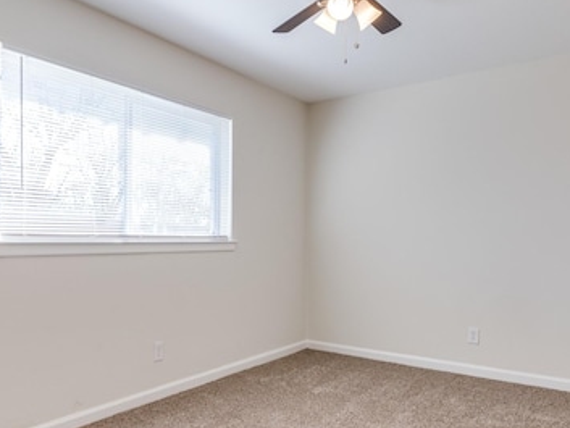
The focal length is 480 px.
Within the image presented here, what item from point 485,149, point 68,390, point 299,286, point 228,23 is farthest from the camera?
point 299,286

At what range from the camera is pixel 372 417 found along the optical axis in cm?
279

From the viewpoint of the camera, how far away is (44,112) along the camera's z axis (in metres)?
2.58

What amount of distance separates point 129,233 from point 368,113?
94.2 inches

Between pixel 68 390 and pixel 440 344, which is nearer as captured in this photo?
pixel 68 390

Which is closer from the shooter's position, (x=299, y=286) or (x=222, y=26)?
(x=222, y=26)

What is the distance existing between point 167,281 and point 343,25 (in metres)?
1.98

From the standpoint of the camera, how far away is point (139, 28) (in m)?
3.10

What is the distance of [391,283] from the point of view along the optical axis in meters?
4.14

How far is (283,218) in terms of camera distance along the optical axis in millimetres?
4371

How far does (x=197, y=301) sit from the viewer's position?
344cm

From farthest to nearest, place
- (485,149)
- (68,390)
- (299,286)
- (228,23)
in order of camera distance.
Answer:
(299,286)
(485,149)
(228,23)
(68,390)

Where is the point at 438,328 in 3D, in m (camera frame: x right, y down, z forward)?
(1.25, 0.94, 3.88)

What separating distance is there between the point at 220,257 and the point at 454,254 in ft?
6.10

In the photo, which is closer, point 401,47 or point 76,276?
point 76,276

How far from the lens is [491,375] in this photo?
3607 millimetres

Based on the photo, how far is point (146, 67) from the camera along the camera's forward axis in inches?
124

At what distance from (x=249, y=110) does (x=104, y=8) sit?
1.44 metres

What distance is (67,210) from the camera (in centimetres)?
264

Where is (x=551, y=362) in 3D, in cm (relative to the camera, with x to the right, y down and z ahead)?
(190, 107, 341)

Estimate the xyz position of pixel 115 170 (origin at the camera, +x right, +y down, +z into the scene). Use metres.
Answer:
(-1.04, -0.26, 2.93)

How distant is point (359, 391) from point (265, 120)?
2.35m

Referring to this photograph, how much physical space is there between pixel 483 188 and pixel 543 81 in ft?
2.71
